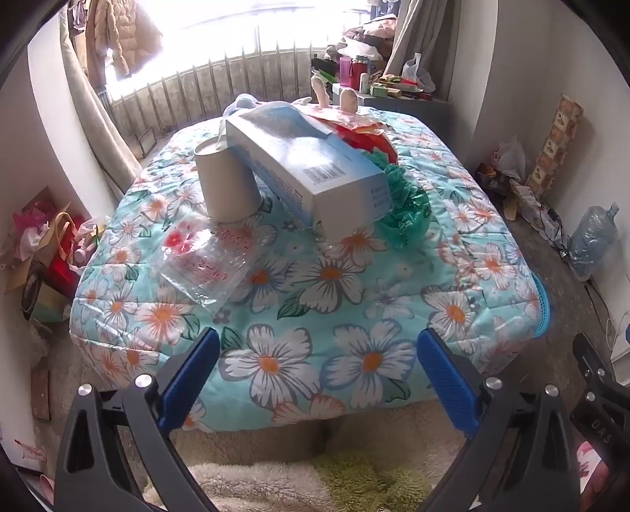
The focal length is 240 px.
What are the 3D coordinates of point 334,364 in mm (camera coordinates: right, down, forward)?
(14, 71, 164)

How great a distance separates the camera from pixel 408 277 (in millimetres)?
212

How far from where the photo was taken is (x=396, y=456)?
0.549 feet

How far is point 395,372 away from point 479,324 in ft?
0.325

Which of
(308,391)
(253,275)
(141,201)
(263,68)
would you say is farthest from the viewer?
(263,68)

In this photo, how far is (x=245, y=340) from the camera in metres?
0.179

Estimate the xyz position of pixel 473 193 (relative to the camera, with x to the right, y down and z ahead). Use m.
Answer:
(0.246, -0.112, 0.307)

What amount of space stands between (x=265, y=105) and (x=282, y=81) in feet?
7.150

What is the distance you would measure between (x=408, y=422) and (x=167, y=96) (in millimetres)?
2555

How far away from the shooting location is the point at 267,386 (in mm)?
154

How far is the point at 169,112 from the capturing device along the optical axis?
1.611 m

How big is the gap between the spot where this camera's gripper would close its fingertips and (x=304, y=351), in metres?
0.050

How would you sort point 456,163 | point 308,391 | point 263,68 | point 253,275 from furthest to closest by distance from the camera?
point 263,68 > point 456,163 > point 253,275 > point 308,391

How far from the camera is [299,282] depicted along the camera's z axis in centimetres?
21.1

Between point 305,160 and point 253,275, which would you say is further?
point 253,275

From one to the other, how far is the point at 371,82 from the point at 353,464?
1311 mm

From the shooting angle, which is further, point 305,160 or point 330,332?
point 330,332

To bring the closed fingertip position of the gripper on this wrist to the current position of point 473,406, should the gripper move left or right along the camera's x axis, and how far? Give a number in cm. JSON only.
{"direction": "right", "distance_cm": 4.9}

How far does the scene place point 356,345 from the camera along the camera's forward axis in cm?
17.4

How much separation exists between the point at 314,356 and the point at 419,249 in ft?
0.488

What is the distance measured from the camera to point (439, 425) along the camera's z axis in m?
0.176

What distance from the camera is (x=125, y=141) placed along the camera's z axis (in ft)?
4.900

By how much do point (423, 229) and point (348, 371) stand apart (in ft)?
0.472

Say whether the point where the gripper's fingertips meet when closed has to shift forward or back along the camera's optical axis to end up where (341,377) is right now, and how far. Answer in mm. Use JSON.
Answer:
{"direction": "forward", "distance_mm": 28}

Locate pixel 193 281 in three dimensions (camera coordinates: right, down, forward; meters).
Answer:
(-0.115, 0.015, 0.208)

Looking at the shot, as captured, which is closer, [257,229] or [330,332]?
[330,332]

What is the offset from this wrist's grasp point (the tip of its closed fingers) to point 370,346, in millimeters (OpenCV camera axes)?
(42, 26, 42)
